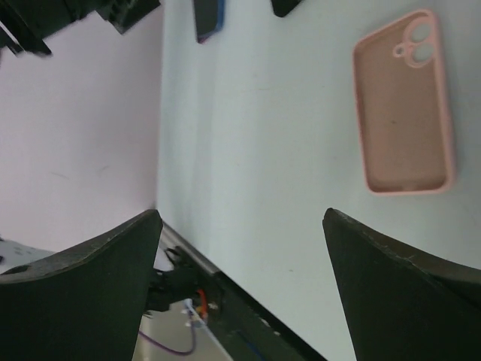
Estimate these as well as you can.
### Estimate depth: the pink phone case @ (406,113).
10.2 in

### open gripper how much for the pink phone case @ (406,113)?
3.1 in

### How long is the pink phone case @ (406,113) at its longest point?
6.0 in

